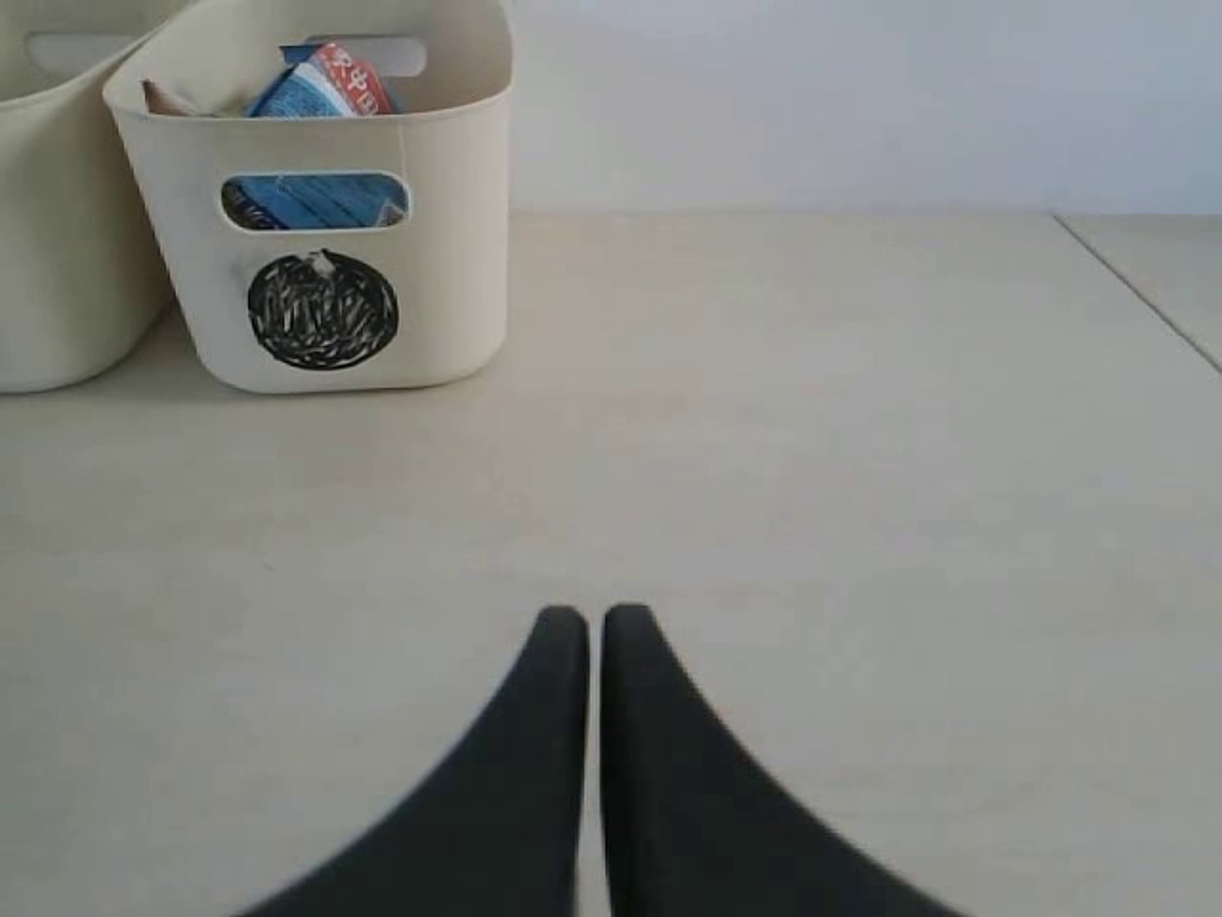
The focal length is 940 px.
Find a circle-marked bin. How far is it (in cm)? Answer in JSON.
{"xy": [405, 300], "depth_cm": 44.0}
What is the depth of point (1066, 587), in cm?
37.2
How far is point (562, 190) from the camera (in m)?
0.655
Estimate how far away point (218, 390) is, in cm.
47.6
